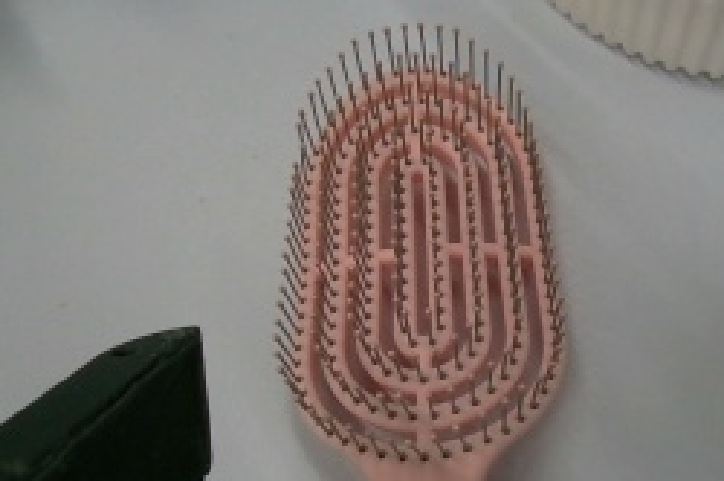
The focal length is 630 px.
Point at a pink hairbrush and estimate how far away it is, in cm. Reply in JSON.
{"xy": [418, 337], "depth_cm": 15.6}
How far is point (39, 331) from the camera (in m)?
0.183
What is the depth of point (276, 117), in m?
0.212
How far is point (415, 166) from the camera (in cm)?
18.1
